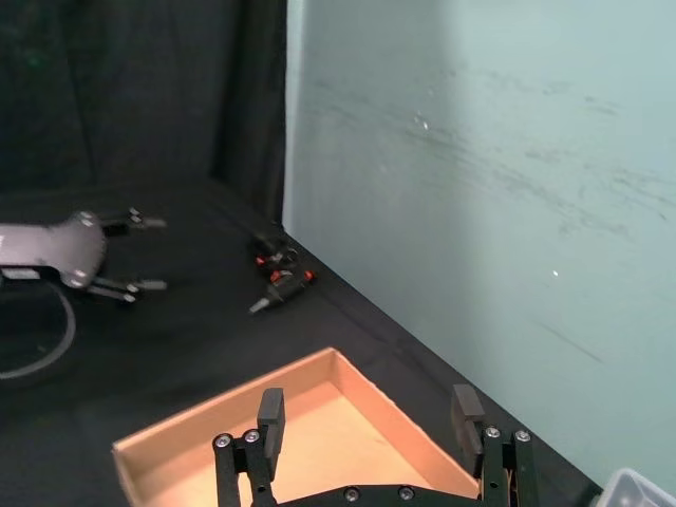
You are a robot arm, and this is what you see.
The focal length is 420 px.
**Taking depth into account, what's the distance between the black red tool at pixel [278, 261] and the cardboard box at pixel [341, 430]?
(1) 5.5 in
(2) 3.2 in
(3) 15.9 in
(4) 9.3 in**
4

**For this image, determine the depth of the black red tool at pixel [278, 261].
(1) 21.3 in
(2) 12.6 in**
1

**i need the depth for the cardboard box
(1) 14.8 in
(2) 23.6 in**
1

